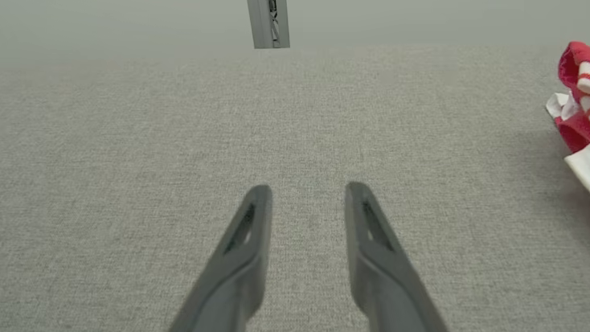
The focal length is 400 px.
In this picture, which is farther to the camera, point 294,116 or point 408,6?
point 408,6

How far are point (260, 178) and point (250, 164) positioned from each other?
0.018 metres

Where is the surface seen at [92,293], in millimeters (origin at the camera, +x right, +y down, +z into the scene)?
(-98, 62, 194)

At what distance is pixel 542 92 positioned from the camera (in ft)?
0.999

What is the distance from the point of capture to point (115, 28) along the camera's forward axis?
2.323ft

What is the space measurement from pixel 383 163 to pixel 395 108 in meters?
0.074

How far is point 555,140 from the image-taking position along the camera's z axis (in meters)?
0.254

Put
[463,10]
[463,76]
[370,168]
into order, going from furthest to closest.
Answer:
[463,10]
[463,76]
[370,168]

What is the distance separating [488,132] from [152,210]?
220 millimetres

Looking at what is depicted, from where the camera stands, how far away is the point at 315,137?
28.0cm

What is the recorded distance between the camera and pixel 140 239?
0.219 metres

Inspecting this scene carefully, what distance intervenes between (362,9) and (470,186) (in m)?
0.526

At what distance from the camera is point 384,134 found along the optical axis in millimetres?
271

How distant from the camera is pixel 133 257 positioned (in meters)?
0.209

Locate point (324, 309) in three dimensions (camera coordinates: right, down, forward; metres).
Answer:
(0.013, 0.062, 0.173)

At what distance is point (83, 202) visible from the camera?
0.829ft

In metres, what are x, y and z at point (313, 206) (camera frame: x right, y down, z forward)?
(0.010, 0.022, 0.221)

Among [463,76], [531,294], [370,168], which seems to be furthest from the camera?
[463,76]

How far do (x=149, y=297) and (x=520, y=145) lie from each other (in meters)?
0.233

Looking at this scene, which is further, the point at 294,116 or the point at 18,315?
the point at 294,116

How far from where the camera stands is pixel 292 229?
8.23 inches

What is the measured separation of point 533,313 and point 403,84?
0.703ft

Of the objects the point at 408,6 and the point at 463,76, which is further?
the point at 408,6
